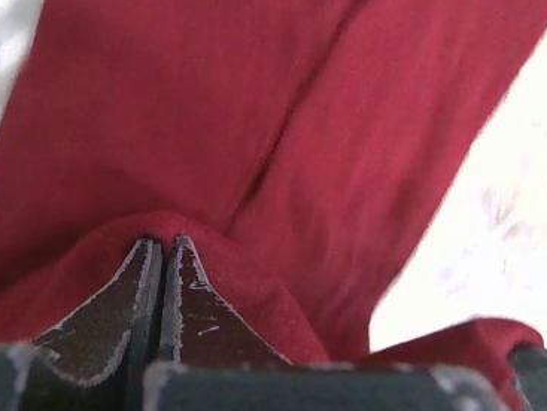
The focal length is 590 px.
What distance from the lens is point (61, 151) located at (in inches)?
7.33

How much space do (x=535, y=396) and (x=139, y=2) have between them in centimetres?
19.4

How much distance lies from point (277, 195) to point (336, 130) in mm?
38

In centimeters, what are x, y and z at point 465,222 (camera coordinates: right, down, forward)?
(11.3, 1.0, 36.6)

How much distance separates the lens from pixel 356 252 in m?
0.305

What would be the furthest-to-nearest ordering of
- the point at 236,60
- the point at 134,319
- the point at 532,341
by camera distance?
the point at 532,341 > the point at 236,60 > the point at 134,319

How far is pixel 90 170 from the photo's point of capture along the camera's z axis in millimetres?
192

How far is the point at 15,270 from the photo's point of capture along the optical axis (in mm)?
190

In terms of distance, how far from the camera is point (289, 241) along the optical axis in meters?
0.269

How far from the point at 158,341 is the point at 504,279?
0.385 metres

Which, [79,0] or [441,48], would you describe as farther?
[441,48]

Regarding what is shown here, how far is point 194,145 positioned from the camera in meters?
0.214

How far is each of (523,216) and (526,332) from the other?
18.4cm

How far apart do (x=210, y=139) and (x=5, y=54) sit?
79 mm

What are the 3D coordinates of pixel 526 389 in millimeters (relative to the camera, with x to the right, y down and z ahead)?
(90, 66, 225)

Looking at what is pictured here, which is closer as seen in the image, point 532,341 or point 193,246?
point 193,246

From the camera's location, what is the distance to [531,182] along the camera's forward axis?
390mm

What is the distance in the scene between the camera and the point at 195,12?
19.3 cm

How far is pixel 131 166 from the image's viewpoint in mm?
201

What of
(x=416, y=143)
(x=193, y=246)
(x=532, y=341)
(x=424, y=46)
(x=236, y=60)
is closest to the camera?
(x=193, y=246)

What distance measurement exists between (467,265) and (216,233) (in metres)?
0.210

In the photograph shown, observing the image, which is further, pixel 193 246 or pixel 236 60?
pixel 236 60

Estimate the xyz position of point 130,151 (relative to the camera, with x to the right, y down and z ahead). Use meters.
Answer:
(-0.050, -0.019, 0.199)
